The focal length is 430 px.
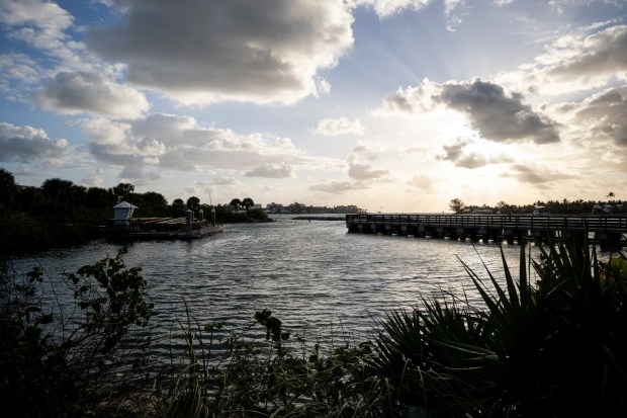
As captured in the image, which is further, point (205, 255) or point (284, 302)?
point (205, 255)

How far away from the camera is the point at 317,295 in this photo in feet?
60.4

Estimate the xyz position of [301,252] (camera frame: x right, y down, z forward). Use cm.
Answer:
(-110, 412, 4041)

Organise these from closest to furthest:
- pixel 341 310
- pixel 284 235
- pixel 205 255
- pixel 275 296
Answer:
pixel 341 310
pixel 275 296
pixel 205 255
pixel 284 235

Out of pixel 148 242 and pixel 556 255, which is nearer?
pixel 556 255

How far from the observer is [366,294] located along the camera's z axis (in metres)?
18.4

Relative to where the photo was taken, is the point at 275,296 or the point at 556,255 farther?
the point at 275,296

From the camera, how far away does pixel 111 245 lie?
1761 inches

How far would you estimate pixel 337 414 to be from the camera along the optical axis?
3537mm

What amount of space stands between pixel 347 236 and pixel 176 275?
46.3 metres

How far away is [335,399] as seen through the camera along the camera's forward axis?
13.3ft

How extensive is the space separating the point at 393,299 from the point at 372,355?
512 inches

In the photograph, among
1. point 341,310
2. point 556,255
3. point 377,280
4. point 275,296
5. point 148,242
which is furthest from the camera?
point 148,242

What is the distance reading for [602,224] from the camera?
3656 centimetres

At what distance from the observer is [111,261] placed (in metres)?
6.20

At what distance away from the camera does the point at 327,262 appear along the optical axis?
31.3m

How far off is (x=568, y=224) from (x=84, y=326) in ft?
141

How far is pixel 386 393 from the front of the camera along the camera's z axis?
3.70 m

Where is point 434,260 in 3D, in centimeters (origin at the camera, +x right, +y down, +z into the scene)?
(896, 382, 3164)

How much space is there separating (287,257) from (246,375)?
101 feet

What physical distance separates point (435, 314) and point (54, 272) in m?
25.6

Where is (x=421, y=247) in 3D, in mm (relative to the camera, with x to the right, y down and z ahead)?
(11014, 3930, 43656)

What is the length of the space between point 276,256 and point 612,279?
33.9 meters
